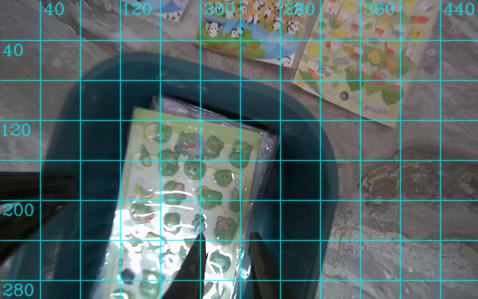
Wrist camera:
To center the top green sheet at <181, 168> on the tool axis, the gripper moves 39 mm left and 17 mm up.
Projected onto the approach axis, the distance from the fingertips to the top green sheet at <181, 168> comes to 45 mm.
